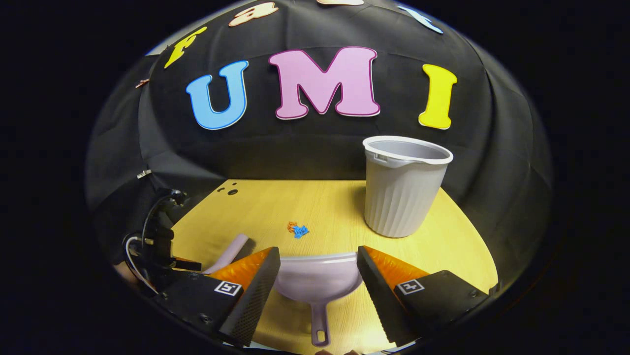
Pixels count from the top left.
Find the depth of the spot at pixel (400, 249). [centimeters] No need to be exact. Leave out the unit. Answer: 32
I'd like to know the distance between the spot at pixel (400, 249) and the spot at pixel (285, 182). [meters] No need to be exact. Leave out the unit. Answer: 0.54
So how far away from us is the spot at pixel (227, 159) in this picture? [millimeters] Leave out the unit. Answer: 638
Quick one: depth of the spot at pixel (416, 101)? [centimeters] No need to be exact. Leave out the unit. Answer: 39
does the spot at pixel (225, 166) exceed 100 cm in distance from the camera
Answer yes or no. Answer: no
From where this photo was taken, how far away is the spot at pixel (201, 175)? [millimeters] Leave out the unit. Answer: 660
